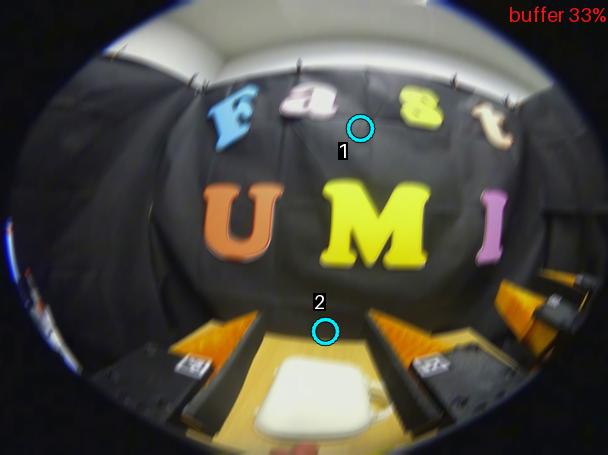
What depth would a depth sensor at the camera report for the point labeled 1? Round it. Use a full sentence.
The z-distance from the camera to the point labeled 1 is 60 centimetres.
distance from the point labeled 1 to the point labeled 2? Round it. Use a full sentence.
The point labeled 1 and the point labeled 2 are 80 centimetres apart.
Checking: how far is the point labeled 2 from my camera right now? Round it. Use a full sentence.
The point labeled 2 sits 60 centimetres from the camera.
